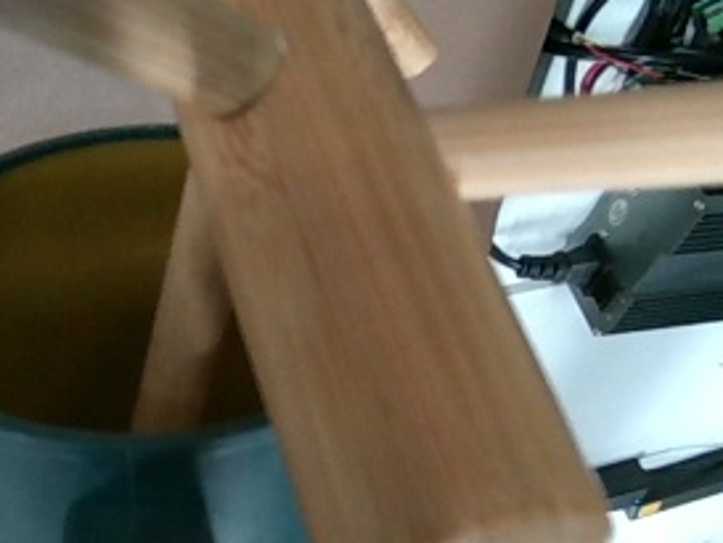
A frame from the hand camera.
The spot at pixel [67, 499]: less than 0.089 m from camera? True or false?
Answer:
false
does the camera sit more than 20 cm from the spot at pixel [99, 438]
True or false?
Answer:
false
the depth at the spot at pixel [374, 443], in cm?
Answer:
8.3 cm
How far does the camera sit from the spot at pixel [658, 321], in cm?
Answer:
63.2 cm
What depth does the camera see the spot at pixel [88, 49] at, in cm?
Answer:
8.4 cm
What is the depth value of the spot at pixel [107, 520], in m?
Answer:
0.114 m
